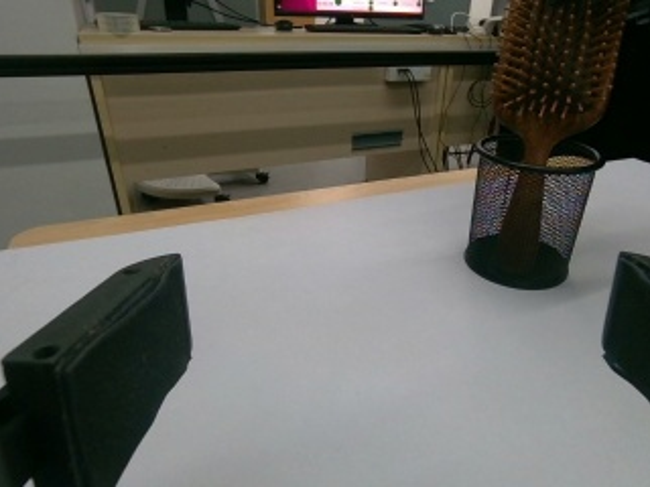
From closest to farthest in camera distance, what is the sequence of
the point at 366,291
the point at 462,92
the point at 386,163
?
the point at 366,291
the point at 462,92
the point at 386,163

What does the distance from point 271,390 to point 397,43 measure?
136.7 cm

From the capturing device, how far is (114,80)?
124.5 cm

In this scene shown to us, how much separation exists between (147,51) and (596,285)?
4.090 ft

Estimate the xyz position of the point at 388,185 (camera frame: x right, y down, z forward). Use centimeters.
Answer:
(8.5, -7.6, 57.6)

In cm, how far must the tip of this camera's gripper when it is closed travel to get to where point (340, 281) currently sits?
22.7

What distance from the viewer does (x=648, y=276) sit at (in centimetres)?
7.8

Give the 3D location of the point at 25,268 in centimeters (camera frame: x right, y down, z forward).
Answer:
(-23.3, 2.0, 35.4)

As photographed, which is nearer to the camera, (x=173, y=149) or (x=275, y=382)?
(x=275, y=382)

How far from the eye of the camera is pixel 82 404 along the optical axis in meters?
0.06

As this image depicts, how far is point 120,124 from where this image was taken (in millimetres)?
1308

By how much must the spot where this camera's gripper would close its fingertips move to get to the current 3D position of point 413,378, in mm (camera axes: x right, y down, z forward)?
(35, 69, 134)

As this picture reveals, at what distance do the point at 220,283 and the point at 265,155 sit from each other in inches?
48.71

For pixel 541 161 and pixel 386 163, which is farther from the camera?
pixel 386 163

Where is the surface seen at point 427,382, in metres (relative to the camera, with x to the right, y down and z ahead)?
(0.058, 0.078, 0.245)

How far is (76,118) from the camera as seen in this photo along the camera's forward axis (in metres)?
1.23

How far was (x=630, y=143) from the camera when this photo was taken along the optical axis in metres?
1.09

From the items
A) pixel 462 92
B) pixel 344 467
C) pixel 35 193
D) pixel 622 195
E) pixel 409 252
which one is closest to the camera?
pixel 344 467

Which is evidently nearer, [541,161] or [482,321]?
[482,321]

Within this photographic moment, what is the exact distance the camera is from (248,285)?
0.34m

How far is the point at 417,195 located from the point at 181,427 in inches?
14.23

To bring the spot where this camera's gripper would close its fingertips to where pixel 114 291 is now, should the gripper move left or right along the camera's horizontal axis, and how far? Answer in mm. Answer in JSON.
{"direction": "left", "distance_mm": 51}

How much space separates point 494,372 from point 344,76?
1.38 meters

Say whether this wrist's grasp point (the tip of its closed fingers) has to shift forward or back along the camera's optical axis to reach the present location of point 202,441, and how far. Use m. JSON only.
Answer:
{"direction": "forward", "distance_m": 0.101}

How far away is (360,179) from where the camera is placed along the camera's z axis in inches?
91.66

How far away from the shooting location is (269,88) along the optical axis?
1.41 metres

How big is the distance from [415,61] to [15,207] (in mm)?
1184
